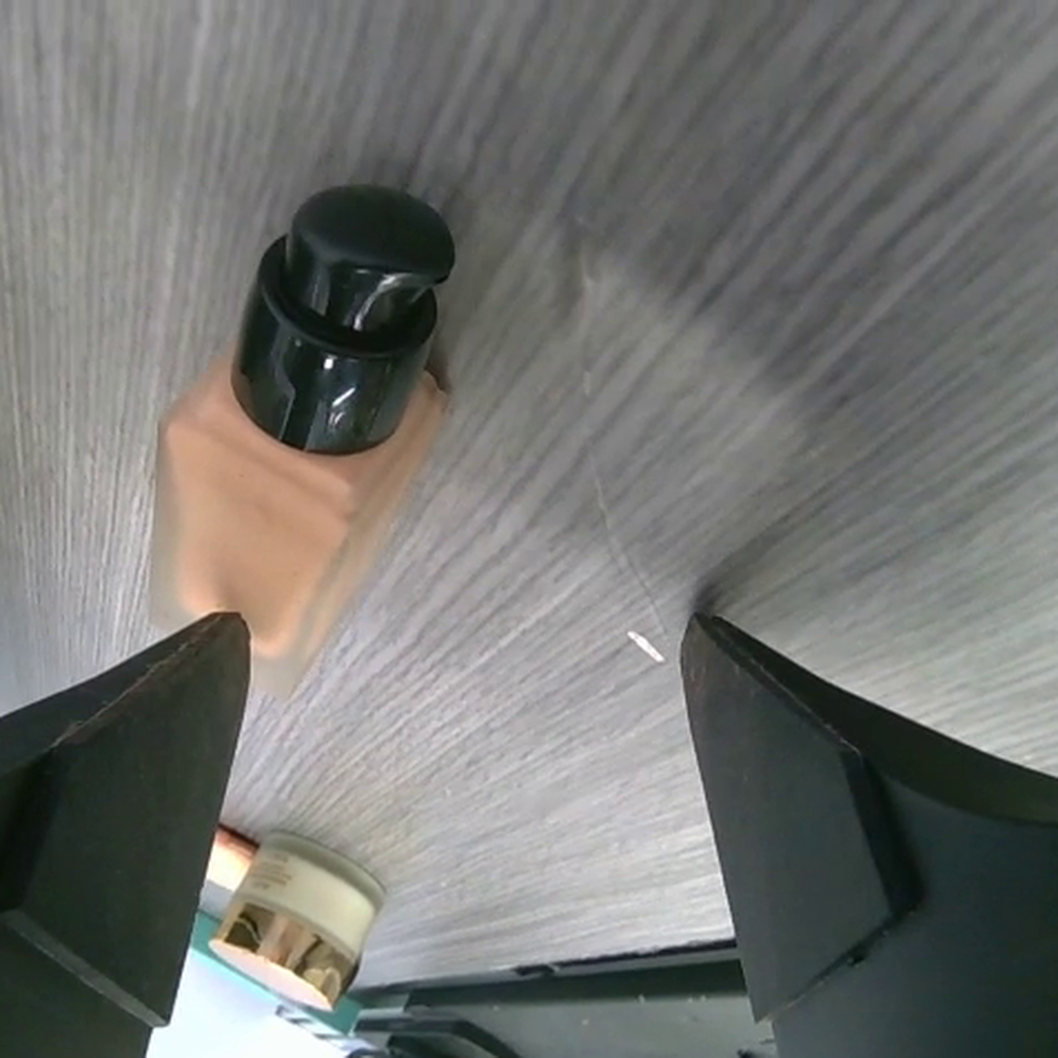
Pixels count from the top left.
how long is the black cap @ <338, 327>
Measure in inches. 1.4 inches or so.
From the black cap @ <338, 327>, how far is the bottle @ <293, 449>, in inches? Roughly 0.9 inches in a straight line.
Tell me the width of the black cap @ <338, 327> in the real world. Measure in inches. Somewhere near 0.9 inches.
